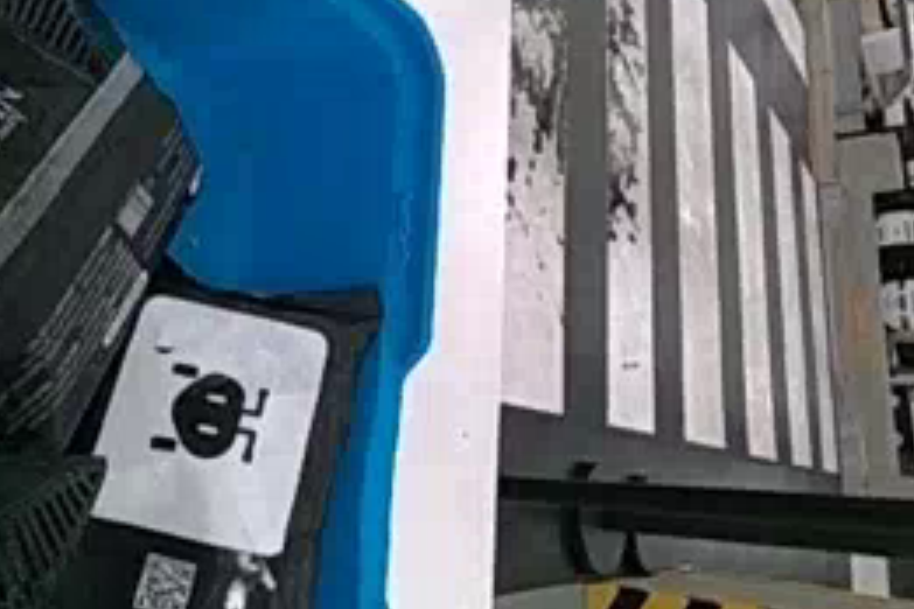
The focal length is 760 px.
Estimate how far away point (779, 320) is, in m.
4.27
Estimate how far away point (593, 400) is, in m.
2.27
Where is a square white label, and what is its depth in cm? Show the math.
Location: (204, 432)
Edge pixels: (179, 537), (234, 312)
Span in pixels = √((234 − 179)² + (537 − 312)²) = 232 px
Real span ≈ 5.9 cm
Distance from the camera = focal length × real span ÷ span in pixels = 760 × 5.9 ÷ 232 = 19.3 cm
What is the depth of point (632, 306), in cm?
261.0
